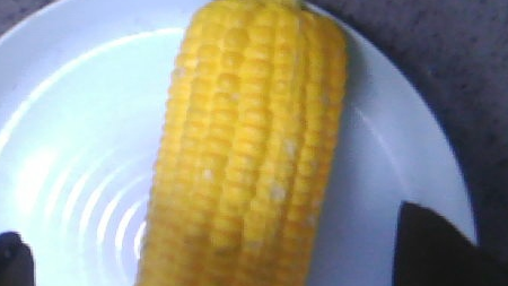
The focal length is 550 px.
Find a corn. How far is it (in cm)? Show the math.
Pixel: (260, 72)
Edges: (152, 185), (318, 215)
Size in the image = √((318 − 152)² + (215 − 185)²) = 169 px
Real size ≈ 4.7 cm
Depth = focal length × real size ÷ size in the image = 550 × 4.7 ÷ 169 = 15.3 cm
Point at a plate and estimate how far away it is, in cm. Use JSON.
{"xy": [38, 146], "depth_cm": 19.9}
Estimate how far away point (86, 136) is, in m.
0.196
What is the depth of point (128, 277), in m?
0.192
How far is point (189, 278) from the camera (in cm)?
14.7
